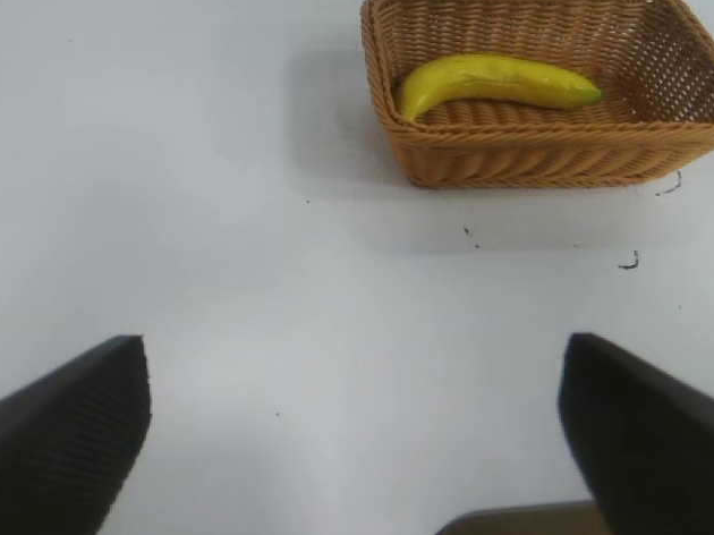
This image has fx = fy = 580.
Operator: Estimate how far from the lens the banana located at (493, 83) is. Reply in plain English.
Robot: Estimated at 45.2 cm.
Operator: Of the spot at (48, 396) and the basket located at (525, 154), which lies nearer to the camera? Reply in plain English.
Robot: The spot at (48, 396), by the look of it.
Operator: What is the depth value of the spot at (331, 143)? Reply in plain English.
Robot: Depth: 45.6 cm.
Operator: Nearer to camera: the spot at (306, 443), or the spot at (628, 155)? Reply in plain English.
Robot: The spot at (306, 443) is closer to the camera.
